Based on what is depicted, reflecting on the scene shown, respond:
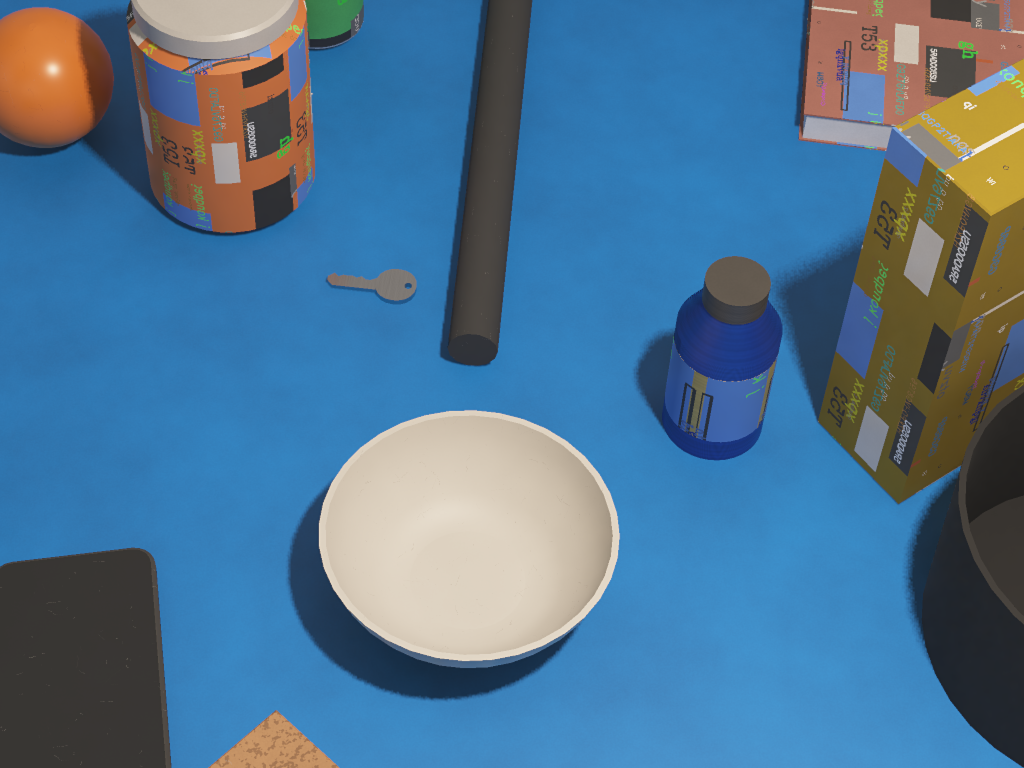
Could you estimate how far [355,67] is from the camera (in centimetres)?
117.1

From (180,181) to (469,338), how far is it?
17.2cm

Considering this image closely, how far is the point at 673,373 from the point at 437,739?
20.8 centimetres

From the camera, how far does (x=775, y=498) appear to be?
3.277 ft

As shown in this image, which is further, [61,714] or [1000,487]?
[1000,487]

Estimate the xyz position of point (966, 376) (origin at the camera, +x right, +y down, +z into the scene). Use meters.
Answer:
(0.205, -0.003, 0.939)

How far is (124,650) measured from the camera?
92.5 centimetres

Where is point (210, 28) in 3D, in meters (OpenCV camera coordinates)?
(-0.143, -0.168, 0.985)

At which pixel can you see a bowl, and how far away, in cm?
[468, 538], 97.3 cm

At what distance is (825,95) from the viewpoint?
1141 mm

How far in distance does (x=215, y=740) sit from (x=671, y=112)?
0.45m

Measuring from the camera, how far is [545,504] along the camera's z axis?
0.97 meters

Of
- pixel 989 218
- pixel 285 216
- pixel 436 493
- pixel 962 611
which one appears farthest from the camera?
pixel 285 216

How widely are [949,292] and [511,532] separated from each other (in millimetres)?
234

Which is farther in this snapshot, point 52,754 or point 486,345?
point 486,345

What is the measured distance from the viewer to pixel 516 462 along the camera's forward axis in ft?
3.20

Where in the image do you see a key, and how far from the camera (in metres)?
[382, 285], 1.068 metres

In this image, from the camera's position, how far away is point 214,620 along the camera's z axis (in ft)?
3.10

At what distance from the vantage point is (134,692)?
91.2cm
